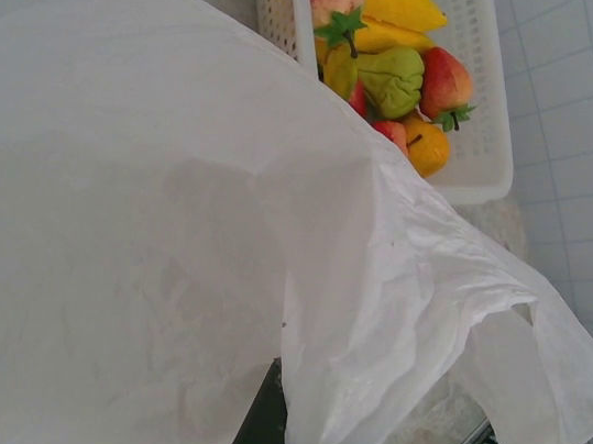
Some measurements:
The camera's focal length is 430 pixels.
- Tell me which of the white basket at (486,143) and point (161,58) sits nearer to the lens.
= point (161,58)
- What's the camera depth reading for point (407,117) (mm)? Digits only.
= 438
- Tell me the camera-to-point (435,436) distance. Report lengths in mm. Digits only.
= 482
